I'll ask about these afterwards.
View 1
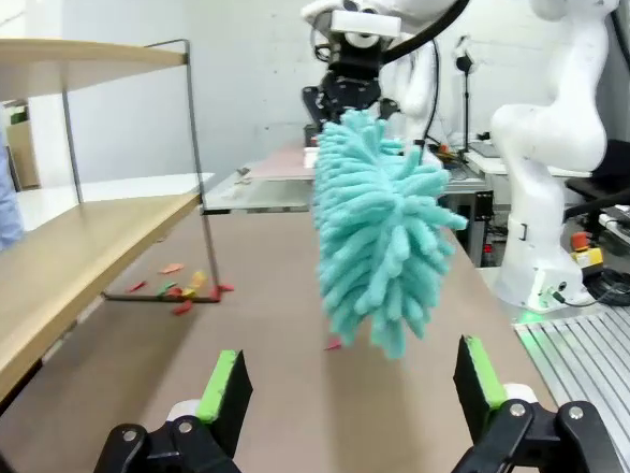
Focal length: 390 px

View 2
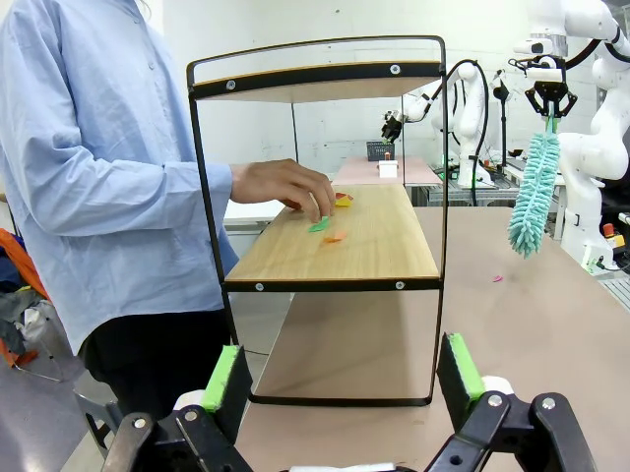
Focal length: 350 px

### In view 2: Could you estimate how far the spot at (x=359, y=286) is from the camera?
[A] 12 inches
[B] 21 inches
A

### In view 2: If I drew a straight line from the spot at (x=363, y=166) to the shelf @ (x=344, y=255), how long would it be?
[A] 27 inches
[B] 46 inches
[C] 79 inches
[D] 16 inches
C

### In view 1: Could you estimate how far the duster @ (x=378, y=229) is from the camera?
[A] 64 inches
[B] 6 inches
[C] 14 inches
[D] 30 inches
B

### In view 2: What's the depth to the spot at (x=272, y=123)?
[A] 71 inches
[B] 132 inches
B

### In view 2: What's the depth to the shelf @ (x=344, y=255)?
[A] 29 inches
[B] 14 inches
B

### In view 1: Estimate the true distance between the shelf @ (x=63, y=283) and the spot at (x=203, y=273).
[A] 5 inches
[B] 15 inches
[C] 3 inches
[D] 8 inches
B

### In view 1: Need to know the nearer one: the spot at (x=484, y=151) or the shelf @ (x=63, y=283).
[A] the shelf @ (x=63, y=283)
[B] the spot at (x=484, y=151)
A

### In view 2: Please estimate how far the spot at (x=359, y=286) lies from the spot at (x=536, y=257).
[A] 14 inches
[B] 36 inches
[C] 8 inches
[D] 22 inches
D

